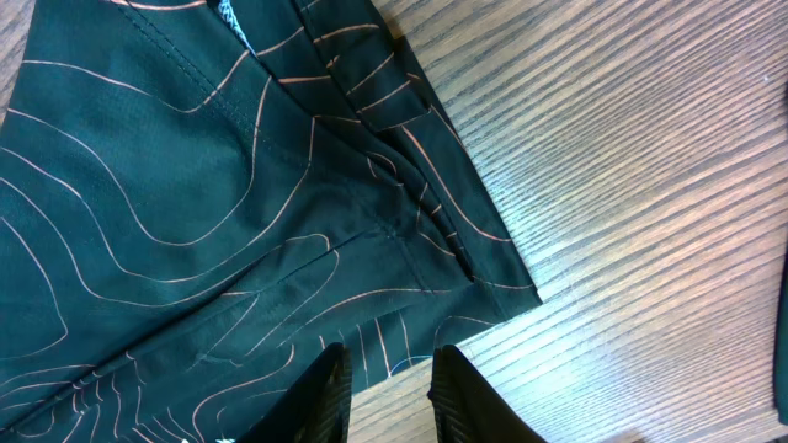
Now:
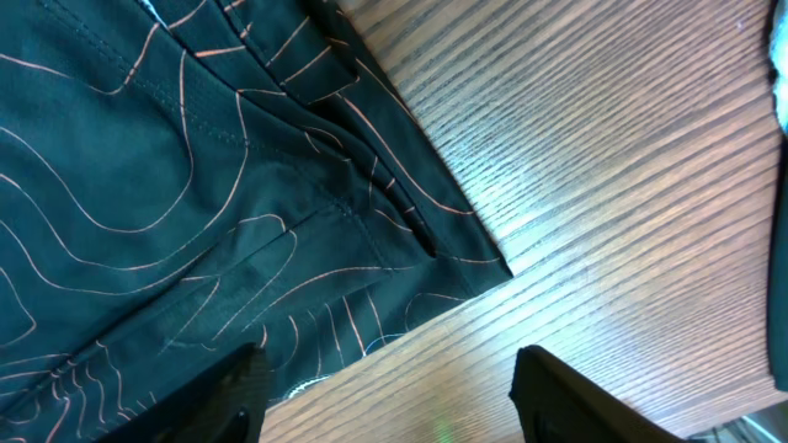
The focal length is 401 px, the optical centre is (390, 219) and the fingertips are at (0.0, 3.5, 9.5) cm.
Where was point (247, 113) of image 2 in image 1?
[318, 137]
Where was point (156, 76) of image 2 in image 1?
[237, 98]
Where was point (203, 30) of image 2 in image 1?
[291, 59]
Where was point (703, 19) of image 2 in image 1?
[734, 71]
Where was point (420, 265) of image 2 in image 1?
[457, 288]
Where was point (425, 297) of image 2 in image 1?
[456, 320]
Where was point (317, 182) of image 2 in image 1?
[366, 205]
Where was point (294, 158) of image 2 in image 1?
[348, 180]
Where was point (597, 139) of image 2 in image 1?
[630, 176]
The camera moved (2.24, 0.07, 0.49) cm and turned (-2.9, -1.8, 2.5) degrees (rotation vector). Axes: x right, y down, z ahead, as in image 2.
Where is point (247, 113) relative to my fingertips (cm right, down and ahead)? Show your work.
Same point in image 1: (318, 137)
Lens distortion: small
Corrected for the turn = (318, 137) rotated by (2.9, 1.8, -2.5) degrees = (326, 119)
Disparity in x = 326 − 247 = 79 px
Pixels from centre = 326 − 390 = -64 px
Depth = (focal length × move right − pixels from centre × move ahead) ÷ disparity = (401 × 2.24 − (-64) × 0.49) ÷ 79 = (898.24 − (-31.36)) ÷ 79 = 929.6 ÷ 79 = 11.8 cm
Right of the camera = (x − centre x) × depth ÷ focal length = (247 − 390) × 11.8 ÷ 401 = -4.2 cm
Down from the camera = (y − centre y) × depth ÷ focal length = (113 − 219) × 11.8 ÷ 401 = -3.1 cm
From the fingertips = (right, down, depth) − fingertips = (-4.2, -3.1, 11.8) − (0.0, 3.5, 9.5) = (-4.2, -6.6, 2.3) cm
Is that point where the fingertips would close? no
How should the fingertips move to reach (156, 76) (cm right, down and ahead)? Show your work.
Same point in image 1: (237, 98)
Lens distortion: small
Corrected for the turn = (237, 98) rotated by (2.9, 1.8, -2.5) degrees = (243, 84)
Disparity in x = 243 − 156 = 87 px
Pixels from centre = 243 − 390 = -147 px
Depth = (focal length × move right − pixels from centre × move ahead) ÷ disparity = (401 × 2.24 − (-147) × 0.49) ÷ 87 = (898.24 − (-72.03)) ÷ 87 = 970.27 ÷ 87 = 11.2 cm
Right of the camera = (x − centre x) × depth ÷ focal length = (156 − 390) × 11.2 ÷ 401 = -6.5 cm
Down from the camera = (y − centre y) × depth ÷ focal length = (76 − 219) × 11.2 ÷ 401 = -4.0 cm
From the fingertips = (right, down, depth) − fingertips = (-6.5, -4.0, 11.2) − (0.0, 3.5, 9.5) = (-6.5, -7.5, 1.7) cm
Is that point where the fingertips would close? no
